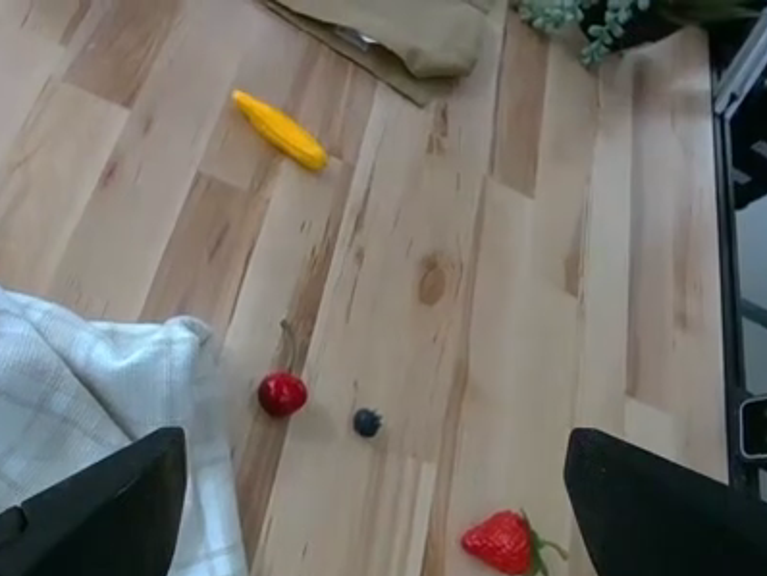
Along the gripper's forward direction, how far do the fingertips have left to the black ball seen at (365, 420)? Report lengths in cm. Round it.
20
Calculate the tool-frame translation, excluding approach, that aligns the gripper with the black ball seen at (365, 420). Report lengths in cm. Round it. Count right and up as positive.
[1, -9]
